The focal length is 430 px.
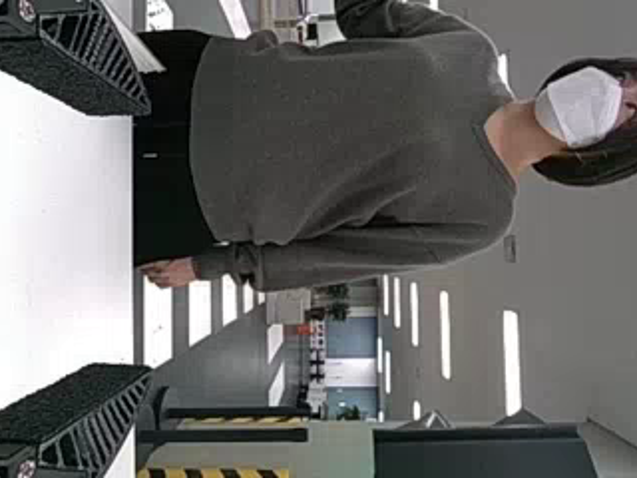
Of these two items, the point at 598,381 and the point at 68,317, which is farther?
the point at 598,381

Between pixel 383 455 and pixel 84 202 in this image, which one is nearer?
pixel 84 202

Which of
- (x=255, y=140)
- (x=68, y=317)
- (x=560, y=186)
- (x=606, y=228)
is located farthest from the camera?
(x=560, y=186)

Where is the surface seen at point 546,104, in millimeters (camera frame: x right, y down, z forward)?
(376, -222, 714)

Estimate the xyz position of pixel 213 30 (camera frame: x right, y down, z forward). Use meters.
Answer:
(-0.924, -1.837, 3.770)

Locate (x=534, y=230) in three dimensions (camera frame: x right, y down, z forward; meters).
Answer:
(1.775, -0.075, 3.575)

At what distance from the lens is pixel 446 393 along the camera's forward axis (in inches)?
247.01

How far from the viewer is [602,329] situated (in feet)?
8.849

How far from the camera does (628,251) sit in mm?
2461

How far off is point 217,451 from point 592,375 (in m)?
2.371

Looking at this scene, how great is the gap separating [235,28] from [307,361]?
6537 millimetres

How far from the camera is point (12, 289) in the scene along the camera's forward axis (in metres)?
0.385

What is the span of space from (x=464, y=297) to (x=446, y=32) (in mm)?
5072

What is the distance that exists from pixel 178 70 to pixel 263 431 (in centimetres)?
188.0

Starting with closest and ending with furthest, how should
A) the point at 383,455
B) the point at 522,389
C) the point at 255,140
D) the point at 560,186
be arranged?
the point at 255,140
the point at 383,455
the point at 560,186
the point at 522,389

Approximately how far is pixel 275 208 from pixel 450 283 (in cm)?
572.8

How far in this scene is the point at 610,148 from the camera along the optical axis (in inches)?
29.02

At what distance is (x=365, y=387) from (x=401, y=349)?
1292 mm

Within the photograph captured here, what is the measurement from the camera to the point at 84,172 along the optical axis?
0.500 m

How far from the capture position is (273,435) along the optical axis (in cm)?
213.3

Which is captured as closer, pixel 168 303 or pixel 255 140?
pixel 255 140

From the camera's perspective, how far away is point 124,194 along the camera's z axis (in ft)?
1.959

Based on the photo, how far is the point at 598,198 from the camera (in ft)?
8.915
